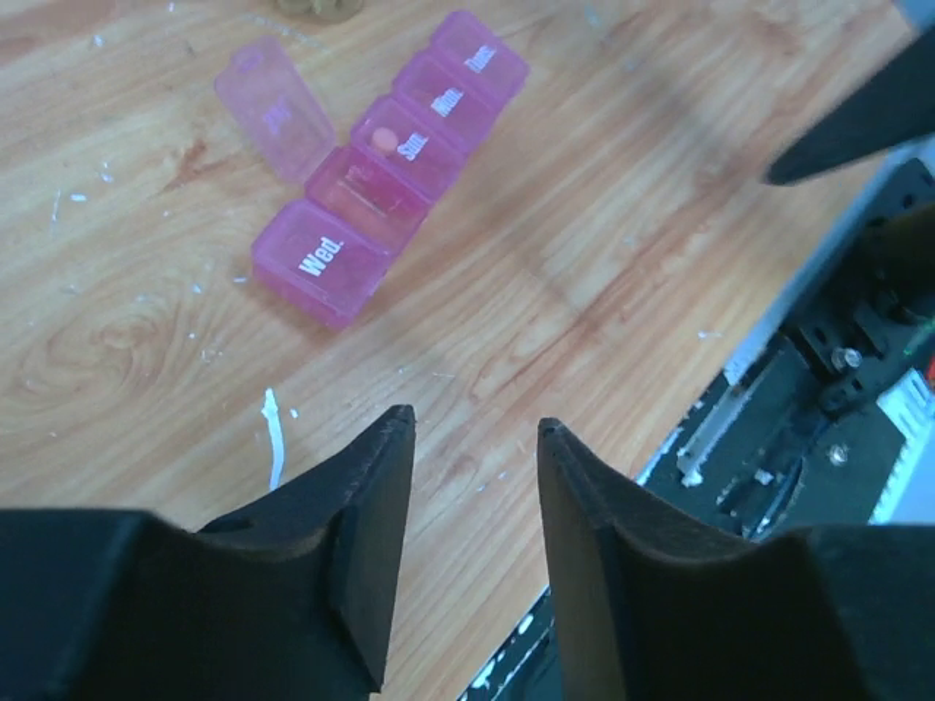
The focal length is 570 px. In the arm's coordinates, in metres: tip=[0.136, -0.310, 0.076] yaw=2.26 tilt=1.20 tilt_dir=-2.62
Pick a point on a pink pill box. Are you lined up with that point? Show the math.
Pink pill box: at (326, 251)
Spot straight below the gripper: (404, 453)
Offset right in the image: about -0.038 m
Offset up in the image: about 0.058 m
Image right, in the arm's axes = (cos(yaw), sin(yaw)) = (cos(2.26), sin(2.26)) = (-0.636, 0.772)
Image up, in the arm's axes = (-sin(yaw), cos(yaw)) = (-0.772, -0.636)
Move = offset right * image right + offset up * image up = -0.038 * (-0.636, 0.772) + 0.058 * (-0.772, -0.636) = (-0.021, -0.066) m
Target = tip + move = (0.136, -0.310) + (-0.021, -0.066) = (0.115, -0.376) m
Distance to move = sqrt((-0.021)^2 + (-0.066)^2) = 0.069 m
Lined up (within 0.02 m)? 0.069 >= 0.02, so no
